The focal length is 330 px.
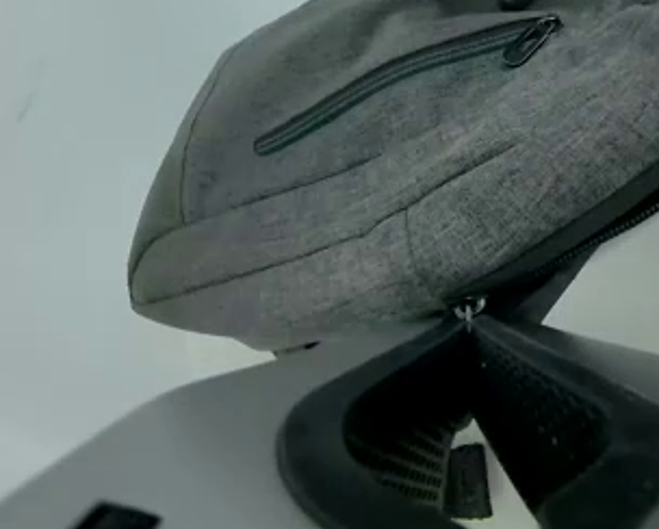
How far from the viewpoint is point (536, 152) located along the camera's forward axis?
7.1 cm

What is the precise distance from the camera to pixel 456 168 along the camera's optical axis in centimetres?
9.1

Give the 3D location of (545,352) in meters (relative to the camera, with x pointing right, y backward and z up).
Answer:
(0.053, -0.076, -0.027)

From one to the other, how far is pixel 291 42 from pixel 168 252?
0.136 m

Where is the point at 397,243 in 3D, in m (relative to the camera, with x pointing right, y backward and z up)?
(0.020, -0.100, 0.006)

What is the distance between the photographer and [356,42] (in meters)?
0.160

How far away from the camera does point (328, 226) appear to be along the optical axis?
4.87 inches

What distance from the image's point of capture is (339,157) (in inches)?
5.47

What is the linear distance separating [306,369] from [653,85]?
0.371ft

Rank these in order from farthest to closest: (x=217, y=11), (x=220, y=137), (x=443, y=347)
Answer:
(x=217, y=11) > (x=220, y=137) > (x=443, y=347)

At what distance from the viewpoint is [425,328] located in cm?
10.6

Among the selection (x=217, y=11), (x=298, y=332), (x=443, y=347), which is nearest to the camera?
(x=443, y=347)

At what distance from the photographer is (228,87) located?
0.195 meters

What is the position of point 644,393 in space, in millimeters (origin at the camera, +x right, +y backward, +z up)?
(55, -45, -31)

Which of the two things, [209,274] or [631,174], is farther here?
[209,274]

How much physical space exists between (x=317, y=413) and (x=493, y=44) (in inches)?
5.79

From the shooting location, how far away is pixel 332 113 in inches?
5.75

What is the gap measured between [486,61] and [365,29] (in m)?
0.089

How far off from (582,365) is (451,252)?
0.050m

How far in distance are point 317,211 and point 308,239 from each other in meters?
0.013

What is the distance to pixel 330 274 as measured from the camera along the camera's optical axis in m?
0.114

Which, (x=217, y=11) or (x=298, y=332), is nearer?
(x=298, y=332)

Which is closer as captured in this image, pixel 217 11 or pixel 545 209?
pixel 545 209
